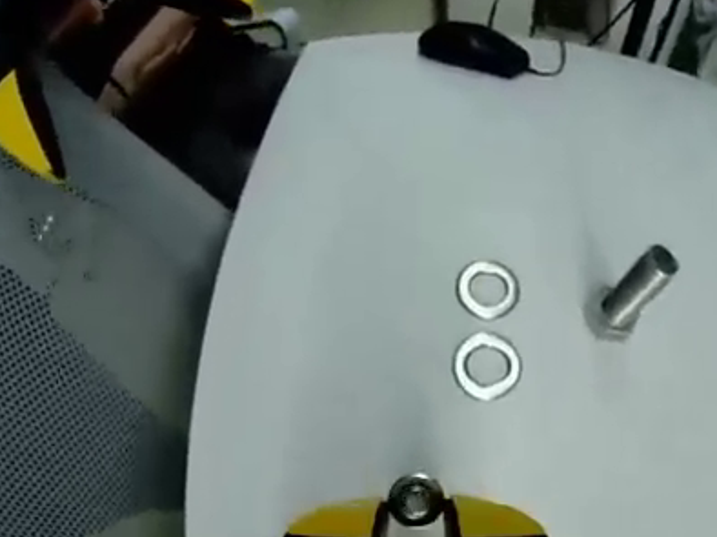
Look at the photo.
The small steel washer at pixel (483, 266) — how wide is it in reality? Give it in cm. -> 3.5 centimeters
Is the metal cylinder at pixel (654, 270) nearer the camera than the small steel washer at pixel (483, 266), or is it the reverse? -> the metal cylinder
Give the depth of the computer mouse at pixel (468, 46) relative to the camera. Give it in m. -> 0.285 meters
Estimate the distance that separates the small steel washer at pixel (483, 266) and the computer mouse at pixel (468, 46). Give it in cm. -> 23.6 centimeters
